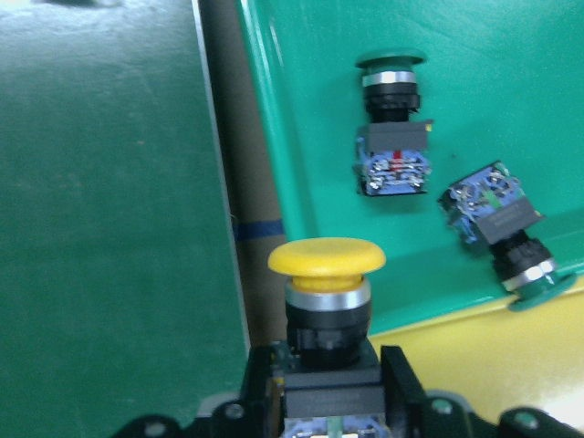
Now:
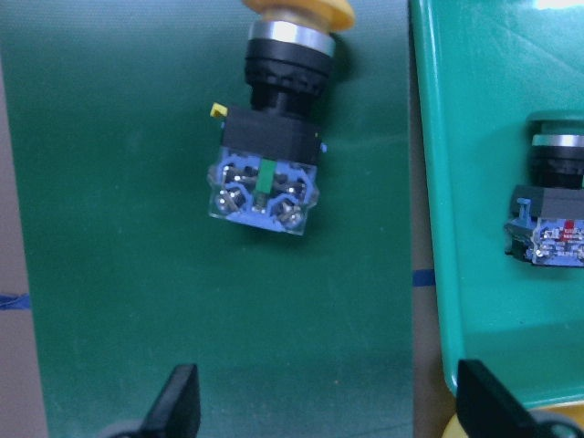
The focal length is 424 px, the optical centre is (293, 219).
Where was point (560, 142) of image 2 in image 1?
[380, 80]
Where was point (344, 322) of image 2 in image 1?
[171, 255]
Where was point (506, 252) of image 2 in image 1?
[357, 191]
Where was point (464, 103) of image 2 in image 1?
[300, 56]
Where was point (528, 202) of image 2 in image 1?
[362, 140]
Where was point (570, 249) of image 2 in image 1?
[401, 177]
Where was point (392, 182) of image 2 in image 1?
[197, 121]
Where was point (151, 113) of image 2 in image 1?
out of view
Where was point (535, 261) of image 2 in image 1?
[370, 193]
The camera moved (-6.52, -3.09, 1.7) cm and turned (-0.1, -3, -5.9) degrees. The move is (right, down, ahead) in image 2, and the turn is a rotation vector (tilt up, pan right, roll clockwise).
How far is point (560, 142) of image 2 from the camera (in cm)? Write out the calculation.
Same point in image 1: (380, 80)
Lens distortion: small
With the camera's turn undone = (380, 80) rotated by (0.1, 3, 5.9) degrees = (418, 88)
Disparity in x = 418 - 560 = -142 px
Pixels from centre = 418 - 293 = 125 px
Depth = (focal length * move right - pixels from centre * move ahead) / disparity = (424 * (-6.52) - 125 * 1.7) / (-142) = (-2764.48 - 212.5) / (-142) = -2976.98 / (-142) = 21.0 cm
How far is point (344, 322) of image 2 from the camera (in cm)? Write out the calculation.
Same point in image 1: (171, 255)
Lens distortion: small
With the camera's turn undone = (171, 255) rotated by (0.1, 3, 5.9) degrees = (192, 242)
Disparity in x = 192 - 344 = -152 px
Pixels from centre = 192 - 293 = -101 px
Depth = (focal length * move right - pixels from centre * move ahead) / disparity = (424 * (-6.52) - (-101) * 1.7) / (-152) = (-2764.48 - (-171.7)) / (-152) = -2592.78 / (-152) = 17.1 cm
